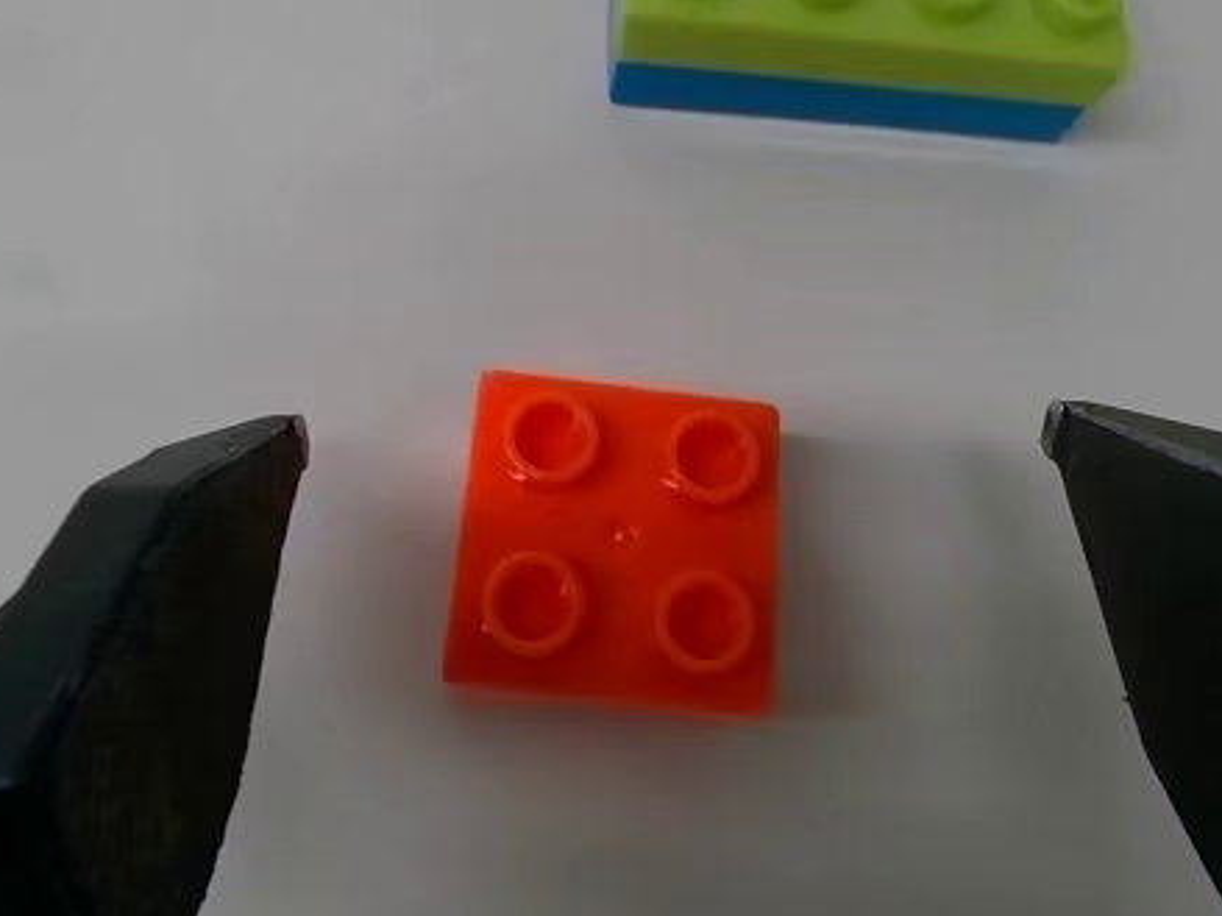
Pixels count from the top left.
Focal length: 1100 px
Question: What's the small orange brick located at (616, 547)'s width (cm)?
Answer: 2.9 centimeters

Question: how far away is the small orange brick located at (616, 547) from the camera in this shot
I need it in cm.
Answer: 9.7 centimeters

